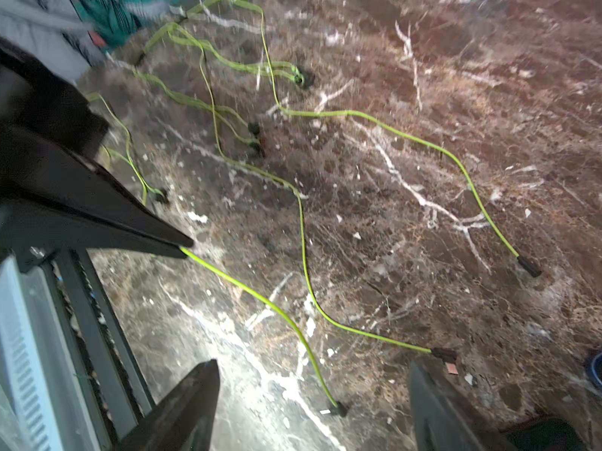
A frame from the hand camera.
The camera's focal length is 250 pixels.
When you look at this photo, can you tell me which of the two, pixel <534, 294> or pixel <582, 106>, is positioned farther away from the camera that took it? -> Pixel <582, 106>.
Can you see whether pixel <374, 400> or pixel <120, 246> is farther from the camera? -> Pixel <374, 400>.
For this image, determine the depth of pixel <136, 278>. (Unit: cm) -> Roughly 31.3 cm.
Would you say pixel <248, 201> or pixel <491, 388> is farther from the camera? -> Pixel <248, 201>.
